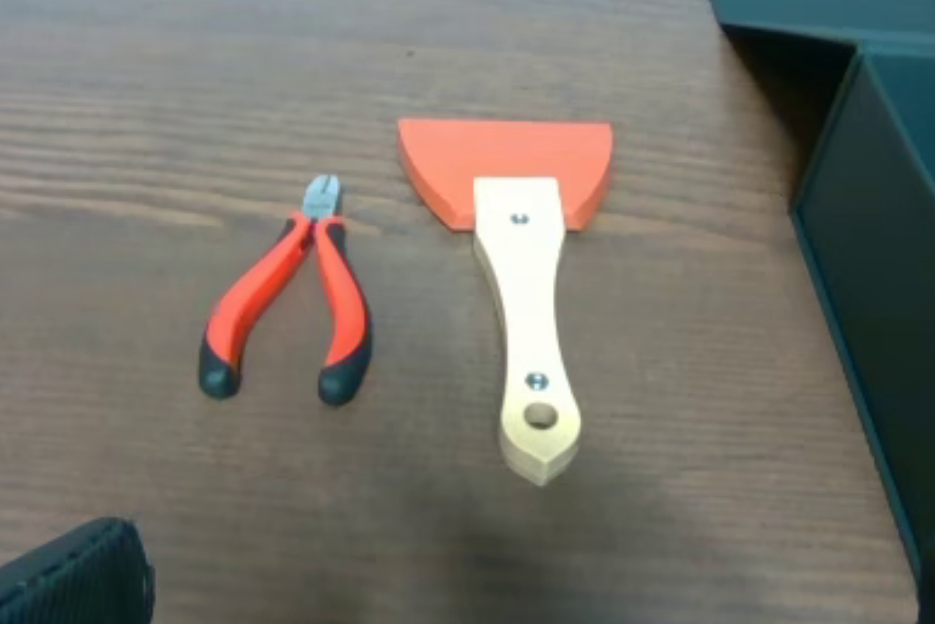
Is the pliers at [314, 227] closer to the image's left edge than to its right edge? yes
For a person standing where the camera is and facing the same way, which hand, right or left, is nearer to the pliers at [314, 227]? left
